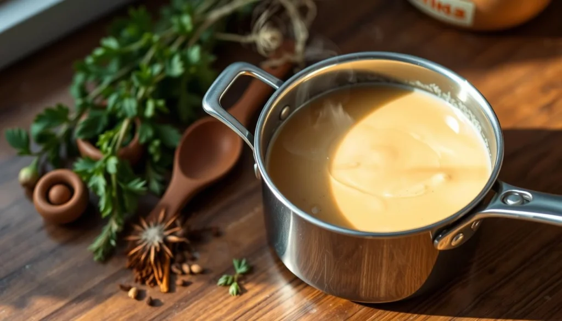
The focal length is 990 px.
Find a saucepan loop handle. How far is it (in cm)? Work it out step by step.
Location: (223, 88)
Endpoints: (220, 120), (250, 65)
Apparent size = sqrt((250 - 220)**2 + (120 - 65)**2) = 63 px
Actual size ~ 4.1 cm
Depth = focal length * actual size / apparent size = 990 * 4.1 / 63 = 64.4 cm
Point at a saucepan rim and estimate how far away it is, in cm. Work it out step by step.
Location: (391, 58)
Endpoints: (254, 142), (501, 137)
Apparent size = sqrt((501 - 254)**2 + (142 - 137)**2) = 247 px
Actual size ~ 15.6 cm
Depth = focal length * actual size / apparent size = 990 * 15.6 / 247 = 62.5 cm
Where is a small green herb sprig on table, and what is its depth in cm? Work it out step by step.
Location: (236, 277)
Endpoints: (228, 292), (245, 258)
Apparent size = sqrt((245 - 228)**2 + (292 - 258)**2) = 38 px
Actual size ~ 2.5 cm
Depth = focal length * actual size / apparent size = 990 * 2.5 / 38 = 65.1 cm
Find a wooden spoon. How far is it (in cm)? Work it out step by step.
Location: (211, 147)
Endpoints: (150, 220), (287, 62)
Apparent size = sqrt((287 - 150)**2 + (220 - 62)**2) = 209 px
Actual size ~ 15.2 cm
Depth = focal length * actual size / apparent size = 990 * 15.2 / 209 = 72.0 cm
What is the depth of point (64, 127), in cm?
73.7
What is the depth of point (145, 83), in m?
0.713
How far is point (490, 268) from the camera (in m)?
0.657
